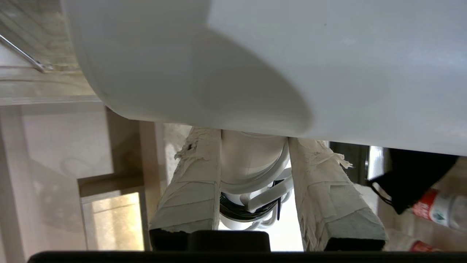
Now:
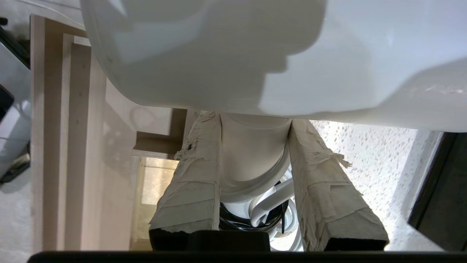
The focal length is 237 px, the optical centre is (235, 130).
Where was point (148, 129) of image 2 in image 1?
[88, 173]
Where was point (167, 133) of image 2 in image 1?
[111, 171]
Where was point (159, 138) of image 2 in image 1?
[102, 179]
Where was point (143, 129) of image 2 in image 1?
[83, 175]
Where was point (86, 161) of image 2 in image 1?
[22, 230]
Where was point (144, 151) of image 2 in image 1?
[93, 195]
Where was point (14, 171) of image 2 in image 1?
out of view
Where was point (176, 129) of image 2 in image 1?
[120, 165]
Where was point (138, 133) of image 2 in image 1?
[78, 180]
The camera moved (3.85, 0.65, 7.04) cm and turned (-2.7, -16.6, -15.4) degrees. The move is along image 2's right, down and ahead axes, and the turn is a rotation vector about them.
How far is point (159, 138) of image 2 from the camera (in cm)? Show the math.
Same point in image 1: (102, 179)
Lens distortion: small
Without the rotation = (102, 179) rotated by (2.7, 16.6, 15.4) degrees = (176, 139)
Shift in x = 176 - 159 = 17 px
Pixels from centre = 176 - 235 = -59 px
Depth = (focal length * move right - pixels from centre * move ahead) / shift = (237 * 3.85 - (-59) * 7.04) / 17 = (912.45 - (-415.36)) / 17 = 1327.81 / 17 = 78.1 cm
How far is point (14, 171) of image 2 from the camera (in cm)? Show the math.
Same point in image 1: out of view, so can't triangulate
Depth ≈ 77.2 cm
